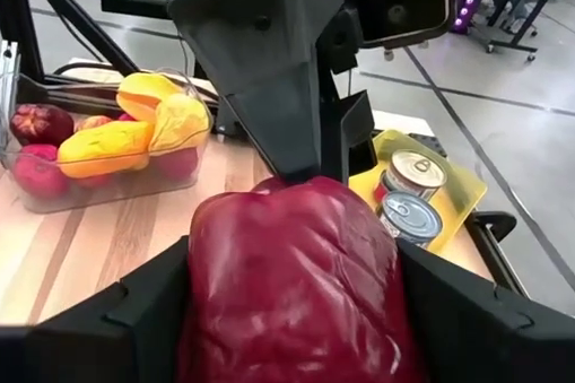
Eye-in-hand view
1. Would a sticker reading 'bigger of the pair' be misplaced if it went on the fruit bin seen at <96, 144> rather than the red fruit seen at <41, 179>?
No
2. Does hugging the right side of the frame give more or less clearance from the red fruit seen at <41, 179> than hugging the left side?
More
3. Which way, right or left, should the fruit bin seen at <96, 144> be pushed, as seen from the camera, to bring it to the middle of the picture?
Right
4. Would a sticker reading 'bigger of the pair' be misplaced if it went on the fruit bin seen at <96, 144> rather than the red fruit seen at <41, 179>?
No
